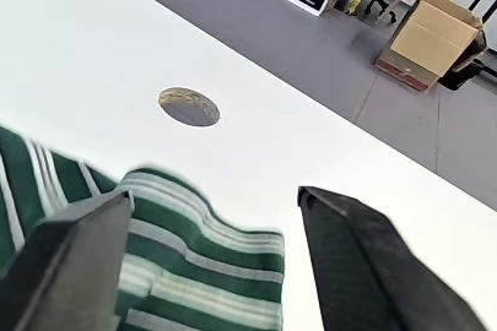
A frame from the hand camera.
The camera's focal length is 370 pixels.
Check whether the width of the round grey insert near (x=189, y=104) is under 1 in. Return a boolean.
False

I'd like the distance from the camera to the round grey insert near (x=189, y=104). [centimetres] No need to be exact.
30 cm.

